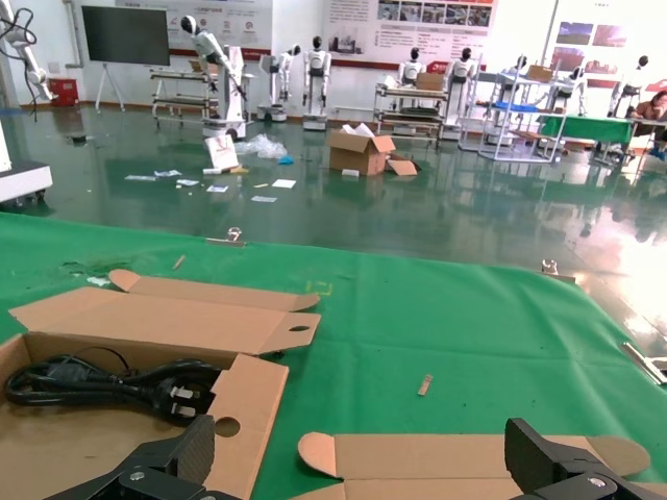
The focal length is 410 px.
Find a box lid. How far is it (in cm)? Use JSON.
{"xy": [87, 311], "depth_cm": 46.2}
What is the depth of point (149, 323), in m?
0.451
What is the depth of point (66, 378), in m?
0.375
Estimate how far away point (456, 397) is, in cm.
43.9
